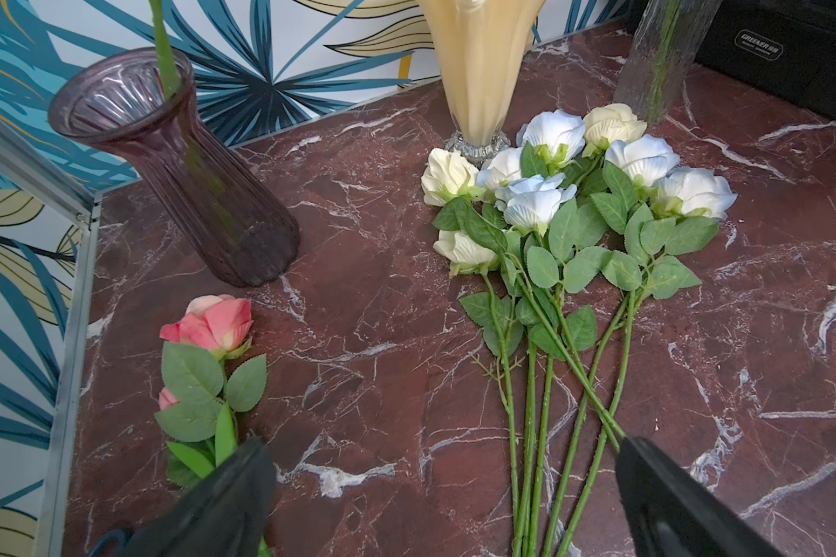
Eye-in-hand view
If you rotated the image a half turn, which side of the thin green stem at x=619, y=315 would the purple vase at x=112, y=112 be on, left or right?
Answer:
right
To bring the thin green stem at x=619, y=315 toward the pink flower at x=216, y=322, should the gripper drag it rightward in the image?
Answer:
no
